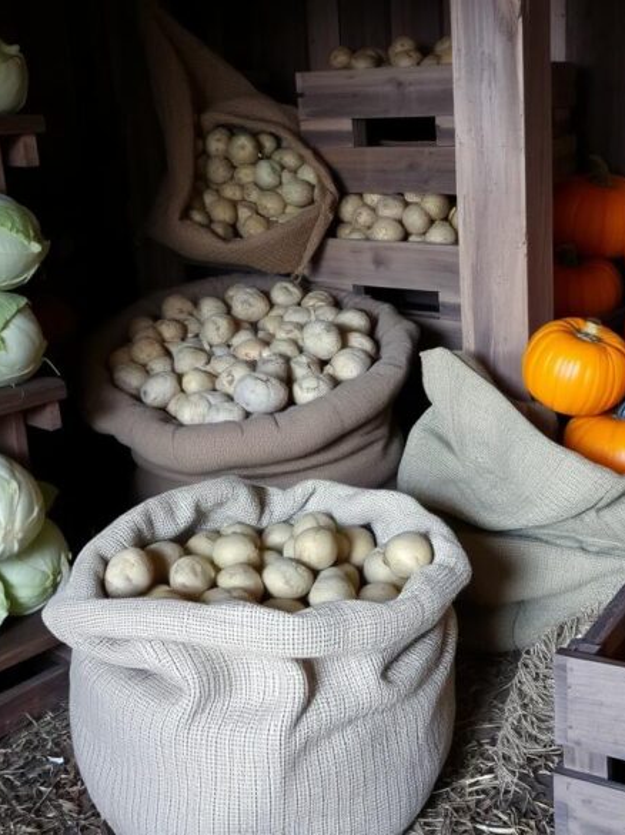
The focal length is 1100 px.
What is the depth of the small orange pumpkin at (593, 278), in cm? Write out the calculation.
Edges: (570, 247), (570, 316)
Physical size ≈ 19.0 cm
Size in the image = 316 - 247 = 69 px
Distance = focal length · physical size / size in the image = 1100 · 19.0 / 69 = 302.9 cm
